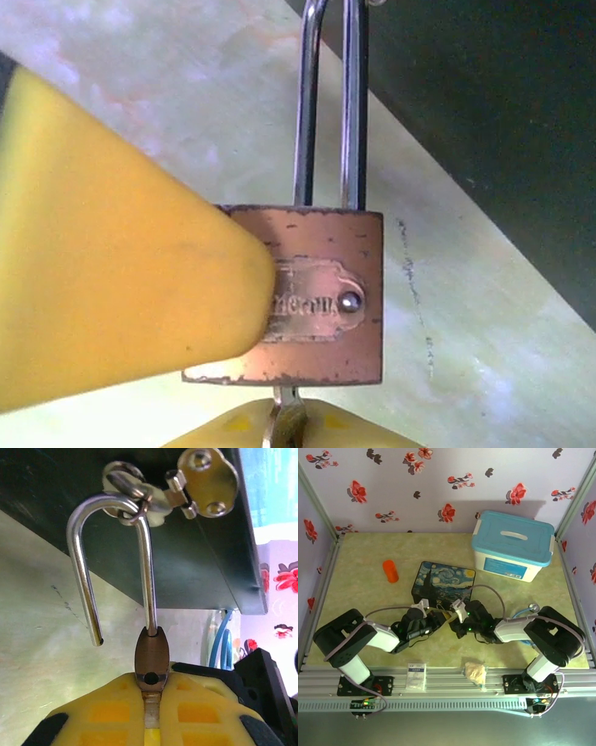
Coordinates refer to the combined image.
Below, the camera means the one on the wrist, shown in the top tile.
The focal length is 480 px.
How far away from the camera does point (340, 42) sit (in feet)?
0.485

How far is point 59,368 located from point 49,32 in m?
0.203

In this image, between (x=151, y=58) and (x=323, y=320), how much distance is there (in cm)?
14.6

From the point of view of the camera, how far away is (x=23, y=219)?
0.044 meters

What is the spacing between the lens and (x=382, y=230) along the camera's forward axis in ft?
0.236

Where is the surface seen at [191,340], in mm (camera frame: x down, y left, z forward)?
(14, 13, 57)

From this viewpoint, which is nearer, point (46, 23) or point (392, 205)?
point (392, 205)

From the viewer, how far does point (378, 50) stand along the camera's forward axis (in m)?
0.121

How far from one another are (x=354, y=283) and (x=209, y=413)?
2.74 inches

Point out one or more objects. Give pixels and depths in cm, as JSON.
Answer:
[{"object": "thin dark key", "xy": [280, 436], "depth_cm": 7.3}]

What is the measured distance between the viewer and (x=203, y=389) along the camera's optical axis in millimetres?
120

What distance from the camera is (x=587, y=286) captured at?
3.73 inches

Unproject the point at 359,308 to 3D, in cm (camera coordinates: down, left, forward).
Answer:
(1.2, -0.9, 6.9)

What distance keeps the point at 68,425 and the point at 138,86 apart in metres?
0.117

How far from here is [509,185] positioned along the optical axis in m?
0.100

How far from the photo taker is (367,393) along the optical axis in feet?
0.360

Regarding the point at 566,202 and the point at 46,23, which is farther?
the point at 46,23

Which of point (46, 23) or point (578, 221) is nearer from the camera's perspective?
point (578, 221)
